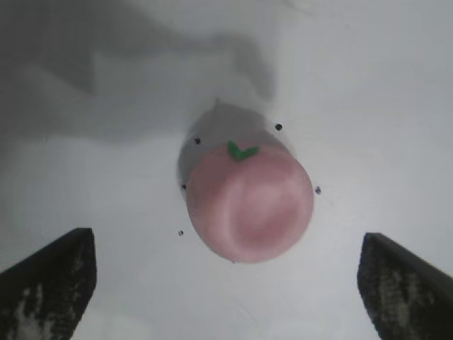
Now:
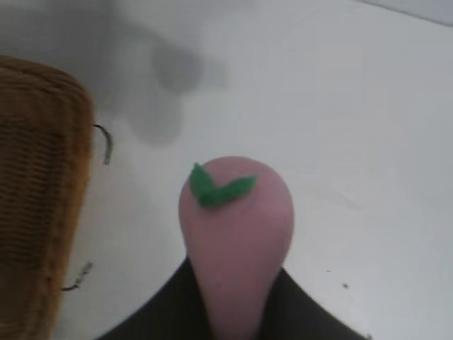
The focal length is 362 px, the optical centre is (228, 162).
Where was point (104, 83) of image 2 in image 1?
out of view
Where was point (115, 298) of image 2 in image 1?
out of view
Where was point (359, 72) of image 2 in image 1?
out of view
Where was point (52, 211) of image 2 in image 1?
out of view
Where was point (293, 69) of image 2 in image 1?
out of view
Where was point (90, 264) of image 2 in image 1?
out of view
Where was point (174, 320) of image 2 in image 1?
on the gripper
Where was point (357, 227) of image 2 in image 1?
[300, 46]
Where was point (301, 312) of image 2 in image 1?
on the gripper
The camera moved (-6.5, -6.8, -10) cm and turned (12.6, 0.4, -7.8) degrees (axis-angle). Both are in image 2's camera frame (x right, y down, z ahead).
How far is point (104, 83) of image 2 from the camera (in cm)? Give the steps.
Same point in image 1: out of view, so can't triangulate
Depth by eye ≈ 31.5 cm
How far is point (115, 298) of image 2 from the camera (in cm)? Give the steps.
Same point in image 1: out of view, so can't triangulate
Depth by eye ≈ 30.5 cm
